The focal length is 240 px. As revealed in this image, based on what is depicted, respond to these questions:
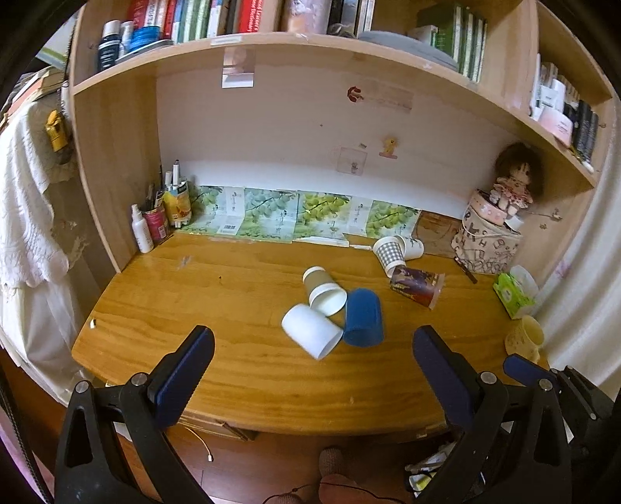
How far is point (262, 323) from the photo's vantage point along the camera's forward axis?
0.410 m

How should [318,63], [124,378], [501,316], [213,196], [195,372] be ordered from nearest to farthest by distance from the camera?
[195,372] < [124,378] < [318,63] < [501,316] < [213,196]

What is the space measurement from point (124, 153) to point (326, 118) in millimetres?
483

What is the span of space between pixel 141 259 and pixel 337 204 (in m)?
0.540

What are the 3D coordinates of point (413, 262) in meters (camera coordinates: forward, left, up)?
(0.593, -0.271, -0.008)

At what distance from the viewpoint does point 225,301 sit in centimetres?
43.4

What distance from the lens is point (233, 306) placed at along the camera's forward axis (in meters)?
0.429

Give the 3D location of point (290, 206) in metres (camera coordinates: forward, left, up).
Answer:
(0.645, 0.057, 0.145)

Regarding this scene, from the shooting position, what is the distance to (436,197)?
1.969 ft

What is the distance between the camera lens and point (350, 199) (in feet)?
2.049

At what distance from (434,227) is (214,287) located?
631mm

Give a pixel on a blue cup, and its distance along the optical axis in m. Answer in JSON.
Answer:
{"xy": [364, 317], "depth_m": 0.375}

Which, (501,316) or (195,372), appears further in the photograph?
(501,316)

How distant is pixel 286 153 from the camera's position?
0.548 meters

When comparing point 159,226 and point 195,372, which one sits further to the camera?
point 159,226

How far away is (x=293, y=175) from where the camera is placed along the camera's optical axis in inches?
23.08

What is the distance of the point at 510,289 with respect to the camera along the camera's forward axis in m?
0.470

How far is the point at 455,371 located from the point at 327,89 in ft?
1.864
